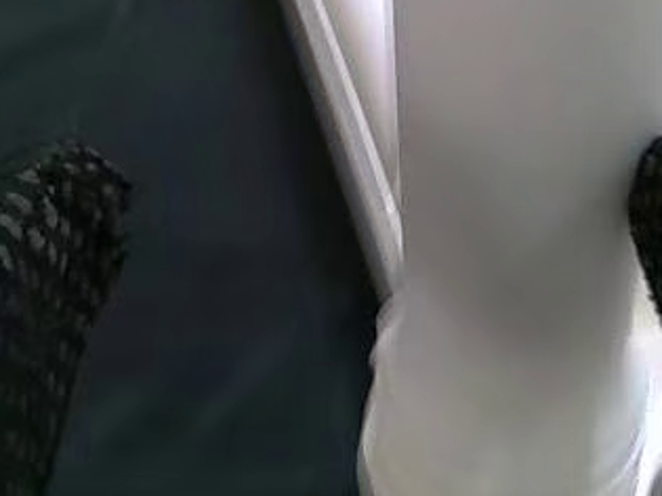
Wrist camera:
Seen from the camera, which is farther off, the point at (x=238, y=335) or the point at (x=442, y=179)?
point at (x=238, y=335)
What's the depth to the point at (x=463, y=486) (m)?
0.124
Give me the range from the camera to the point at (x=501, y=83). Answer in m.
0.091
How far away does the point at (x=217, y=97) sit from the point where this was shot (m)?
0.369
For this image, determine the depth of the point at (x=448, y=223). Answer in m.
0.104
